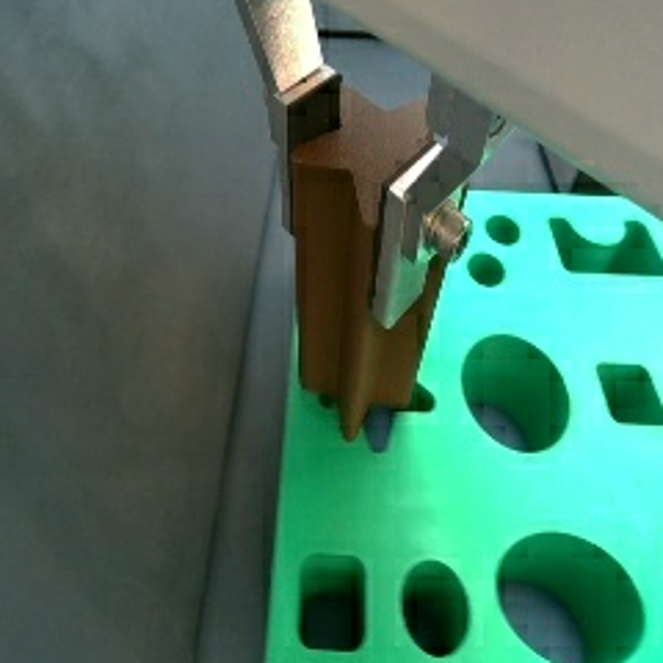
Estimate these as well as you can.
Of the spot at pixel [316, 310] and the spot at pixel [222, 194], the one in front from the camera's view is the spot at pixel [316, 310].
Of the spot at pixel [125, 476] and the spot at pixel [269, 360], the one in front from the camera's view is the spot at pixel [125, 476].
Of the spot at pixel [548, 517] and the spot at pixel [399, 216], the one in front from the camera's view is the spot at pixel [399, 216].
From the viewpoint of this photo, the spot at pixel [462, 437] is 0.202m away.
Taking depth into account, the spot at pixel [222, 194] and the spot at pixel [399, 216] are 0.230m apart.
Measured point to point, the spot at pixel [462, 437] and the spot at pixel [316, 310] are 0.090m apart.
